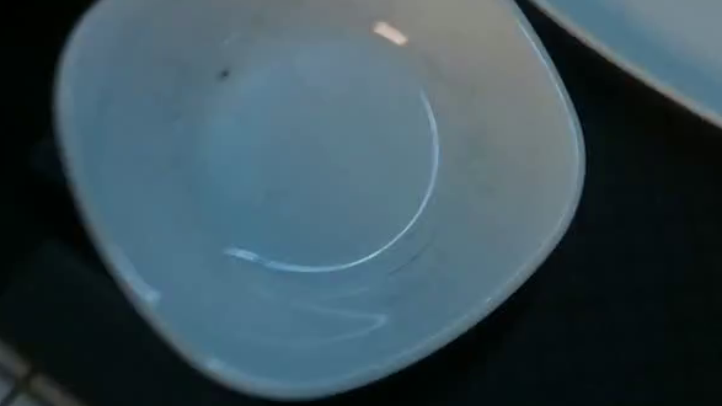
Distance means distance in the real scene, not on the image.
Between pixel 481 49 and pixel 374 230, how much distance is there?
58mm

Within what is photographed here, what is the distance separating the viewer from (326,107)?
310 mm

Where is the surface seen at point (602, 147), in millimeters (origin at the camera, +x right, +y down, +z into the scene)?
(70, -16, 318)

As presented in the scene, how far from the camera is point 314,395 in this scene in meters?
0.27

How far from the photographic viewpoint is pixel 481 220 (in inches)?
11.87

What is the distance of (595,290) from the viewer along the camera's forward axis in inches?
12.11

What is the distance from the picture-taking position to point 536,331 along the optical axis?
0.995 feet

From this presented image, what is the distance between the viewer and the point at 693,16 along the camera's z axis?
0.33 m

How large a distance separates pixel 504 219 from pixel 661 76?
0.06m

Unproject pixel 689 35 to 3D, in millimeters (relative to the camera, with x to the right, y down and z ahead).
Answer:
(99, -51, 327)

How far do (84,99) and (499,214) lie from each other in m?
0.11

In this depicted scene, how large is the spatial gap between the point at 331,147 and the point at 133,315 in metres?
0.07

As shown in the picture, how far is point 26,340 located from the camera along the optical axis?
0.879 feet

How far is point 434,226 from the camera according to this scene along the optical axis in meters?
0.30

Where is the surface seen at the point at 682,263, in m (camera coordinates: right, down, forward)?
(0.091, 0.017, 0.312)

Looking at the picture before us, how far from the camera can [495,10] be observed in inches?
11.83

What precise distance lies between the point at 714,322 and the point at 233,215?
13.7 cm

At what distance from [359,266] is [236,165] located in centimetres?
4.3
